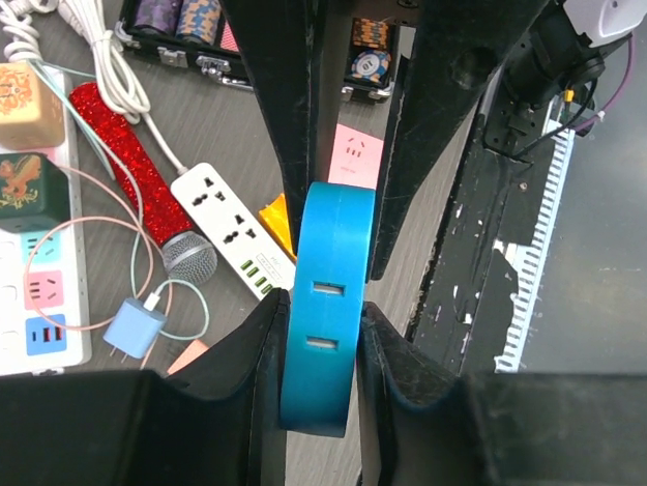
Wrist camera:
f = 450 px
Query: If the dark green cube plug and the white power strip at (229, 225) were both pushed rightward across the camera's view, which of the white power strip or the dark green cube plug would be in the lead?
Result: the white power strip
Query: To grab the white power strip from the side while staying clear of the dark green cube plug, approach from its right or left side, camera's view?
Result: right
